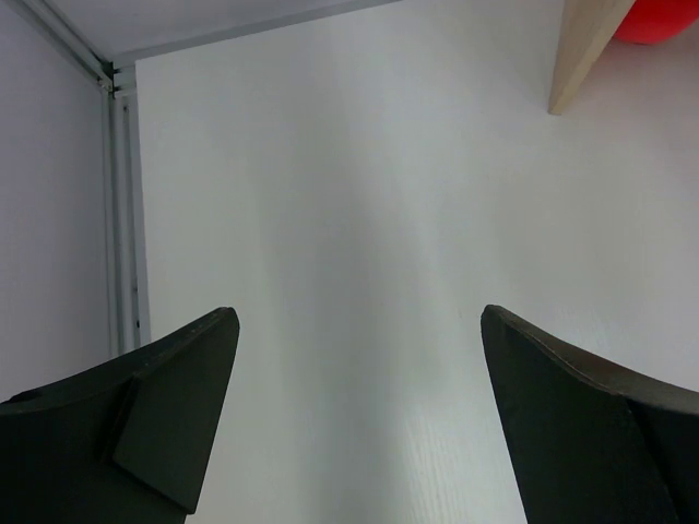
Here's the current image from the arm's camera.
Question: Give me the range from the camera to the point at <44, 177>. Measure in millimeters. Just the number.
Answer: 480

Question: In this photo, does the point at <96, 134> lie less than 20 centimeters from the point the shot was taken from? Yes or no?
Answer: No.

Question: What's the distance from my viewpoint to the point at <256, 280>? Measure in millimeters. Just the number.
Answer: 495

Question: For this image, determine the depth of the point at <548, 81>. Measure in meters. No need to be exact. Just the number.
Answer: 0.52

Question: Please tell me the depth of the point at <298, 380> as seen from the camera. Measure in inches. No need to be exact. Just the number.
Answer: 18

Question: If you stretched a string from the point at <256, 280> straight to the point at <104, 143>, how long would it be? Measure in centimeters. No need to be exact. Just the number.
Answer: 31

